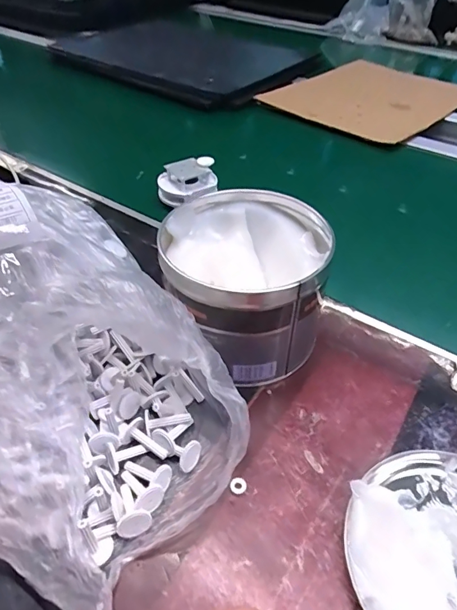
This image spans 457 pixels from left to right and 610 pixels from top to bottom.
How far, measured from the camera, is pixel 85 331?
1.051 feet

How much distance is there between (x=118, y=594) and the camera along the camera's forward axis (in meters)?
0.245

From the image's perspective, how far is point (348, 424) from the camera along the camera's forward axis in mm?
323

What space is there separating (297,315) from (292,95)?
24.70 inches

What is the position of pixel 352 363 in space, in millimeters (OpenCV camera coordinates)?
(103, 49, 363)

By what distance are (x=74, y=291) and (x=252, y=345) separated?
13.5 centimetres

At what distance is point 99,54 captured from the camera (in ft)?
3.125

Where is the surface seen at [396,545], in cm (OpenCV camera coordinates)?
(9.4, 13.5, 24.5)

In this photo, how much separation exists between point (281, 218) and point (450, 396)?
0.194 m

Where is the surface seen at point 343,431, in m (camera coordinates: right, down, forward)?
(0.084, 0.092, 0.319)

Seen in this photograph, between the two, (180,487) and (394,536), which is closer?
(394,536)

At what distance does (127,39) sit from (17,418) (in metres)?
0.983

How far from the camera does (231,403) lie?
267mm

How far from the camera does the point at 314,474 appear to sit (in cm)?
29.5

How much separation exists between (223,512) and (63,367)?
143 millimetres

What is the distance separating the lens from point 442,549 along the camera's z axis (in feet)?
0.814

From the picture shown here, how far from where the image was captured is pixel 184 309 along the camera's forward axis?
280 millimetres

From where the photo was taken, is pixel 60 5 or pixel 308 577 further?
pixel 60 5

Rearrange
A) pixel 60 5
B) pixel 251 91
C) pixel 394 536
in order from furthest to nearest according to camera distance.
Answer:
1. pixel 60 5
2. pixel 251 91
3. pixel 394 536

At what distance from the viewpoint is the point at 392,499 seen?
10.21 inches

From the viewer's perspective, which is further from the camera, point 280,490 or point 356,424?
point 356,424

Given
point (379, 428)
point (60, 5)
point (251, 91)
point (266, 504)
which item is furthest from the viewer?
point (60, 5)

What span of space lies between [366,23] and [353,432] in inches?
45.45
